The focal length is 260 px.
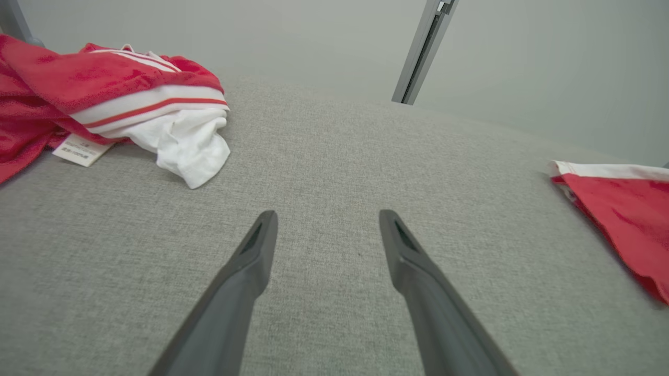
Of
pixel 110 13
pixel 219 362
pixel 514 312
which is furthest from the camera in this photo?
pixel 110 13

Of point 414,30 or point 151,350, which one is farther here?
point 414,30

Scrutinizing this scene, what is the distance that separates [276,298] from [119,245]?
0.092 metres

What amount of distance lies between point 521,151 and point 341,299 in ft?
1.108

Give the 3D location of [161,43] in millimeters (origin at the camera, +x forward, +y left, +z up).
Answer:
(631, 440, 402)

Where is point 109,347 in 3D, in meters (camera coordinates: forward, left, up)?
(0.108, 0.099, -0.065)

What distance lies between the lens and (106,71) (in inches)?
6.48

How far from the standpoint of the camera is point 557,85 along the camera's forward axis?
2.205 ft

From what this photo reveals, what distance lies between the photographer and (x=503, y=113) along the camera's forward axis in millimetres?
734

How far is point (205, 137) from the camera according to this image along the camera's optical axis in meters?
0.181

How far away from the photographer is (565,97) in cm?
69.2

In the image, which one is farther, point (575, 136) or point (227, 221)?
point (575, 136)

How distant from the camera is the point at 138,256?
0.136m

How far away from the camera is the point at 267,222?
0.095 m

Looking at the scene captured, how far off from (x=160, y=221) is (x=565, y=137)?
3.483 feet

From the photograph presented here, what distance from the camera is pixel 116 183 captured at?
165 mm

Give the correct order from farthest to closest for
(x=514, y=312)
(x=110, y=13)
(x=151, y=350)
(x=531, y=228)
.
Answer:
(x=110, y=13) > (x=531, y=228) > (x=514, y=312) > (x=151, y=350)

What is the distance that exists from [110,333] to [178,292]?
31 mm

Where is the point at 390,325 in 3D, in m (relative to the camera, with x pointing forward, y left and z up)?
(0.137, -0.030, -0.067)

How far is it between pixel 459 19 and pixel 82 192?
2.474 ft

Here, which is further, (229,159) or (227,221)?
(229,159)

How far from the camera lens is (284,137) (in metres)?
0.236

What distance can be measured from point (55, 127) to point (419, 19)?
2.260ft
